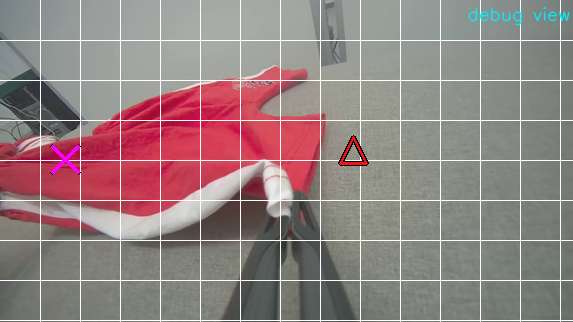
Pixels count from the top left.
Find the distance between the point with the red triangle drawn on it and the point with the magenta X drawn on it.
258 millimeters or so.
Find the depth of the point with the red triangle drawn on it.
I'd say 171 millimeters.
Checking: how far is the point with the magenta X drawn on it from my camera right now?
Around 197 millimeters.
